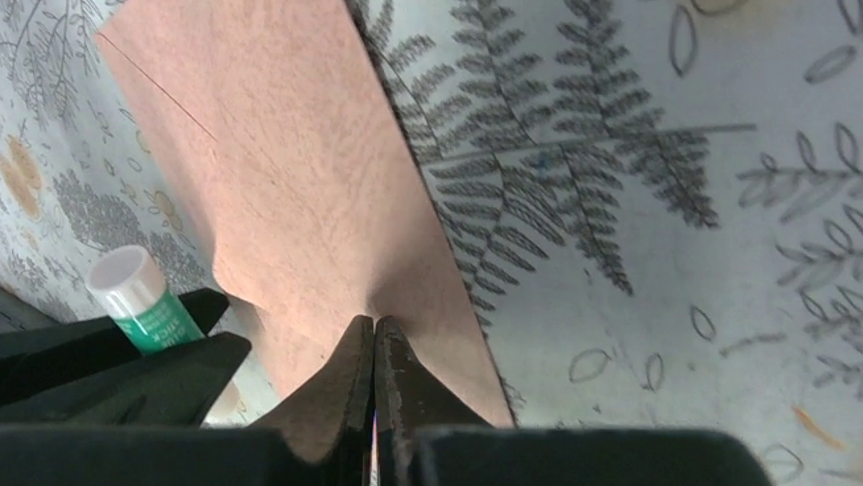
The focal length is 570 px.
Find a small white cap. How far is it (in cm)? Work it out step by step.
Position in the image: (127, 283)
Edge pixels: (100, 304), (153, 259)
Size in pixels = sqrt((153 - 100)**2 + (304 - 259)**2) = 70 px
Real size ~ 1.9 cm
Distance from the camera = focal length * real size / size in pixels = 570 * 1.9 / 70 = 15.5 cm
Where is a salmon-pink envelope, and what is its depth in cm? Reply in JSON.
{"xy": [231, 44], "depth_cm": 13.5}
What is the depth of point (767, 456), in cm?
9.8
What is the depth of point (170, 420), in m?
0.189
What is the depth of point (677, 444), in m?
0.033
